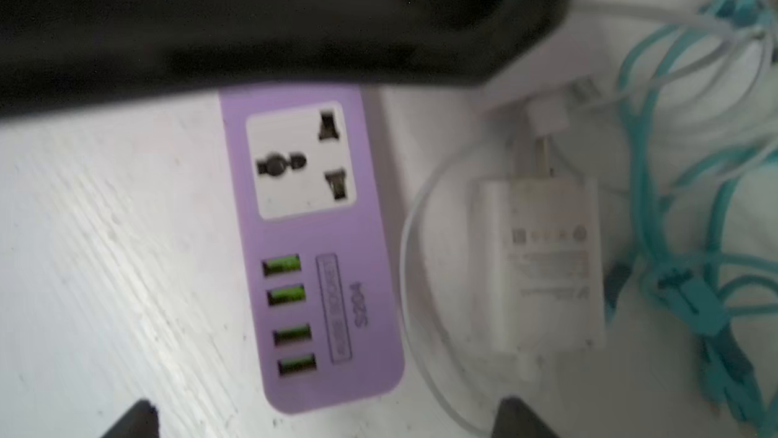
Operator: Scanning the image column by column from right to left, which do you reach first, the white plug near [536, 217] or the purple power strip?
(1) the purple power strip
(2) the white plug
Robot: 2
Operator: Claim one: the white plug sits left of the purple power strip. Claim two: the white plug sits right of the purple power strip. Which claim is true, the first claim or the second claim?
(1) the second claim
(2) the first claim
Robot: 1
